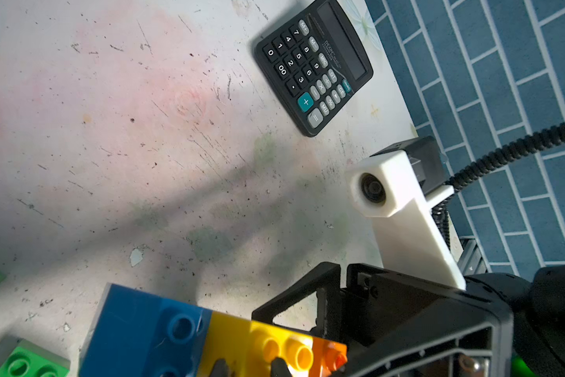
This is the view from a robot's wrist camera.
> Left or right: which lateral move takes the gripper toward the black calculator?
right
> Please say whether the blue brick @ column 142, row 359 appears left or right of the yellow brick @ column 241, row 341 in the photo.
left
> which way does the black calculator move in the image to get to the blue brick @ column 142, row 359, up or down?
down
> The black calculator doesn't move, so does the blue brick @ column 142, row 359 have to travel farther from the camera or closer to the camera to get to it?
farther
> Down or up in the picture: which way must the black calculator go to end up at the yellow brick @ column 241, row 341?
down
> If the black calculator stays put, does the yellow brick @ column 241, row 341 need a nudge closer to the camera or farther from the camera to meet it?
farther
